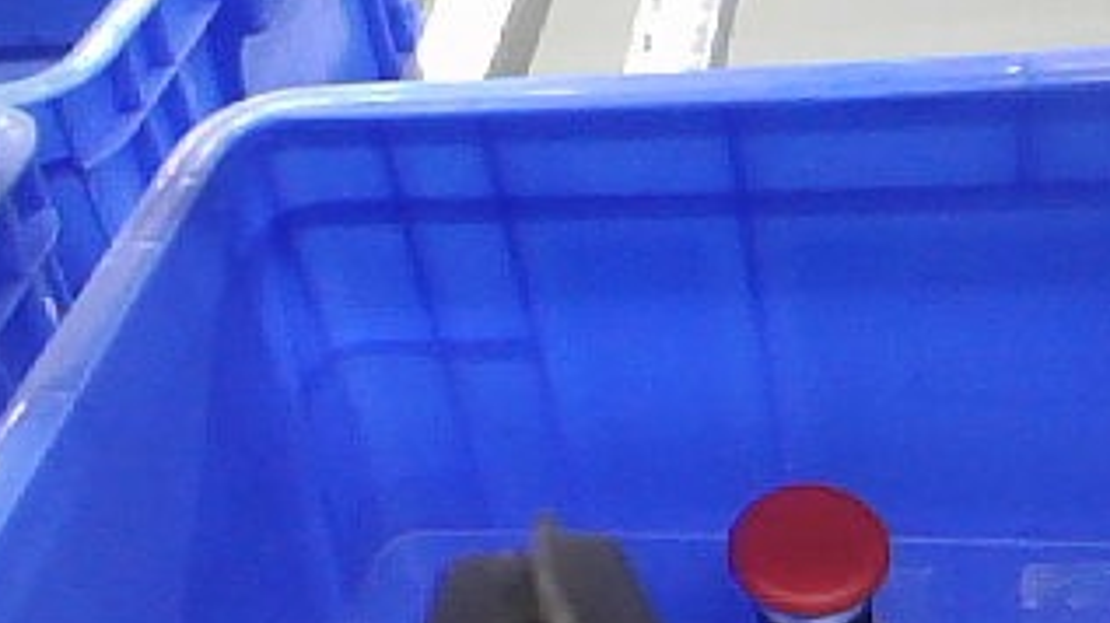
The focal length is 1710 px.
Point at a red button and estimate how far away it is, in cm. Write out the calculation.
Location: (810, 547)
Endpoints: (730, 549), (887, 549)
Size in pixels = 887 - 730 = 157 px
Real size ≈ 3.7 cm
Depth = focal length · real size / size in pixels = 1710 · 3.7 / 157 = 40.3 cm
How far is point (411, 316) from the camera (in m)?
0.474
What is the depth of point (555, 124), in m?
0.426
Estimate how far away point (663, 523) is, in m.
0.503
